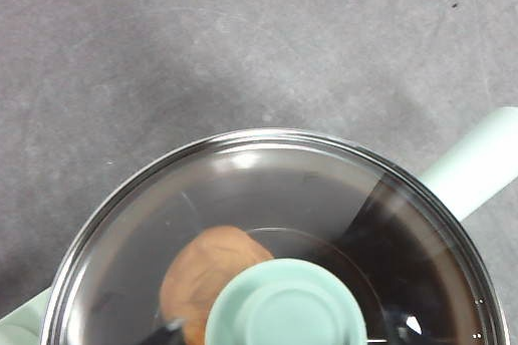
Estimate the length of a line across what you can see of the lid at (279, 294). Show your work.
Actual span ≈ 15.8 cm
Endpoints: (53, 297), (493, 293)
Span in the image = √((493 − 53)² + (297 − 293)²) = 440 px
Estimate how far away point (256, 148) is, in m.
0.177
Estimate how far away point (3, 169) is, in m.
0.316
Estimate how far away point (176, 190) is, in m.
0.175
